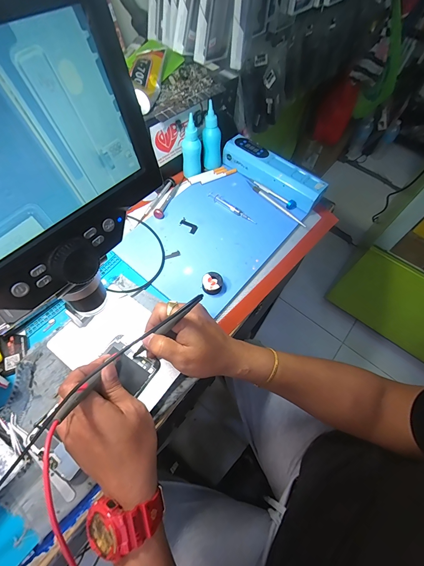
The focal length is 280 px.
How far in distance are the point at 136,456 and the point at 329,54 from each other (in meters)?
1.30

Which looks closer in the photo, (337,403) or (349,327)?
(337,403)

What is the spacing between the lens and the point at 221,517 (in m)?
0.49

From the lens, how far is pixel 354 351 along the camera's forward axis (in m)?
1.27

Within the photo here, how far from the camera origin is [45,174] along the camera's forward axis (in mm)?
158

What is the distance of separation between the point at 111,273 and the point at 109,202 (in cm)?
25.9

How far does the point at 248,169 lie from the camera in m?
0.55

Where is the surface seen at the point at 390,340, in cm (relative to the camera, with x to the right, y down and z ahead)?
(81.7, 26.2, 127.3)

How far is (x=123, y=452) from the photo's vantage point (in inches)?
10.43

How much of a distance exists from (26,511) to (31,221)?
323 millimetres

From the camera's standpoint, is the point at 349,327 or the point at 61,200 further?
the point at 349,327

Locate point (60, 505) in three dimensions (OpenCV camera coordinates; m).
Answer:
(-0.162, 0.238, 0.298)

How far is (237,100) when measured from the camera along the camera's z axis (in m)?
0.68

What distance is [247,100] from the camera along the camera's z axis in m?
0.77

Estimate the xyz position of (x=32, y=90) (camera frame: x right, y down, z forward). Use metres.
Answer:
(-0.090, -0.096, 0.139)

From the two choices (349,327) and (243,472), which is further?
(349,327)

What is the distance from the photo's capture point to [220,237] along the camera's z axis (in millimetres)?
487

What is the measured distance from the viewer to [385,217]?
1.30 metres

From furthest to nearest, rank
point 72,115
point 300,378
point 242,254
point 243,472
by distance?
point 243,472
point 242,254
point 300,378
point 72,115

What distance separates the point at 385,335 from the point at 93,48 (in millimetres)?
1452

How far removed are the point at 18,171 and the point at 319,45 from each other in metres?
1.15

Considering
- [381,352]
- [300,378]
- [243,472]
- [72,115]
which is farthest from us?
[381,352]

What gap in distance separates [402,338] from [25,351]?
1.35 metres
